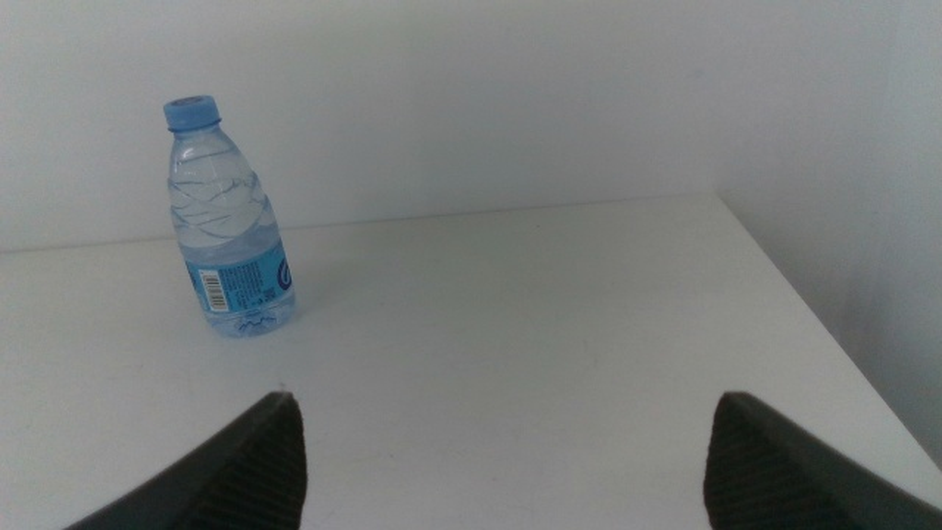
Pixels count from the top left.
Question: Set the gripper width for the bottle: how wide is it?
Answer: The true width of the bottle is 6 cm.

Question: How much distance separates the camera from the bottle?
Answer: The bottle appears at a camera distance of 44 cm.

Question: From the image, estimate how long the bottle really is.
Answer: The maximum extent of the bottle is roughly 17 cm.

